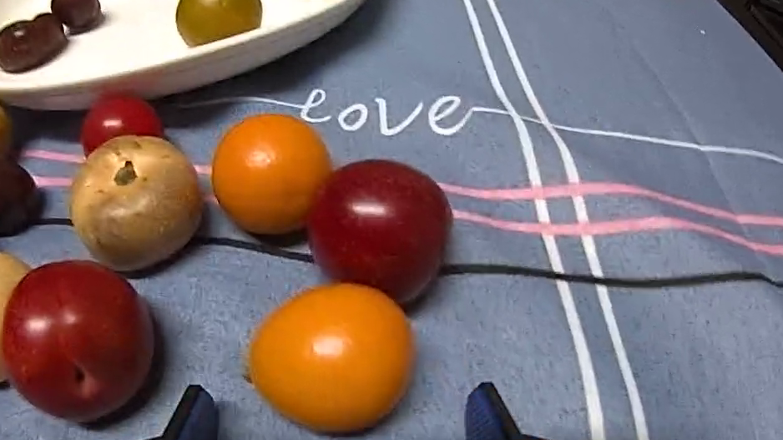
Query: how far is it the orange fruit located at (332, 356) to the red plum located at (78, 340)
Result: 5.9 centimeters
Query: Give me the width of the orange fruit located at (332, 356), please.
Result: 3.7 centimeters
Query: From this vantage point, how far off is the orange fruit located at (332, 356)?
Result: 10.7 centimeters
